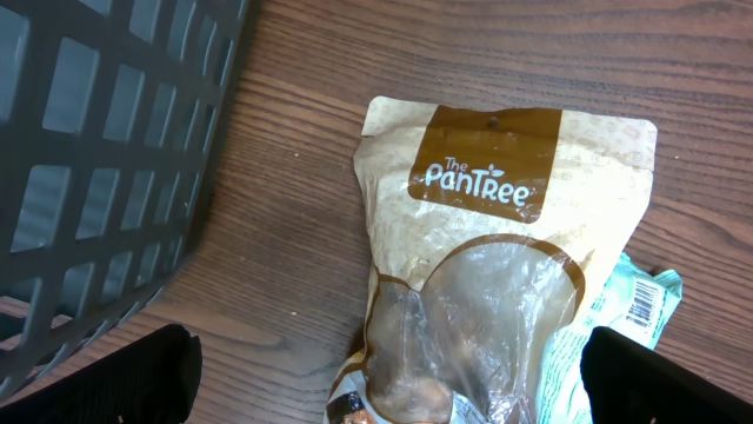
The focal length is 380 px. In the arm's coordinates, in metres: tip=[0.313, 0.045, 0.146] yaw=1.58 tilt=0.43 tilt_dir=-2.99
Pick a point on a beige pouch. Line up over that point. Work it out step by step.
Beige pouch: pixel (508, 190)
Where the gripper would land: (389, 270)
Gap right in the picture ≈ 0.060 m
Gap up in the picture ≈ 0.042 m
Picture right, in the arm's axes = (cos(yaw), sin(yaw)) = (cos(1.58), sin(1.58)) = (-0.009, 1.000)
Picture up, in the arm's axes = (-sin(yaw), cos(yaw)) = (-1.000, -0.009)
Move = gap right * picture right + gap up * picture up = 0.060 * (-0.009, 1.000) + 0.042 * (-1.000, -0.009) = (-0.043, 0.060) m
New position = tip + move = (0.313, 0.045) + (-0.043, 0.060) = (0.270, 0.105) m
Length of the move = sqrt((-0.043)^2 + 0.060^2) = 0.074 m
Lined up to begin with (within 0.02 m)? 0.074 >= 0.02, so no
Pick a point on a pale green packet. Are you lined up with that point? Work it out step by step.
Pale green packet: pixel (633, 305)
Where the gripper would land: (389, 270)
Gap right in the picture ≈ 0.138 m
Gap up in the picture ≈ -0.021 m
Picture right, in the arm's axes = (cos(yaw), sin(yaw)) = (cos(1.58), sin(1.58)) = (-0.009, 1.000)
Picture up, in the arm's axes = (-sin(yaw), cos(yaw)) = (-1.000, -0.009)
Move = gap right * picture right + gap up * picture up = 0.138 * (-0.009, 1.000) + (-0.021) * (-1.000, -0.009) = (0.020, 0.138) m
New position = tip + move = (0.313, 0.045) + (0.020, 0.138) = (0.333, 0.183) m
Length of the move = sqrt(0.020^2 + 0.138^2) = 0.139 m
Lined up (within 0.02 m)? 0.139 >= 0.02, so no
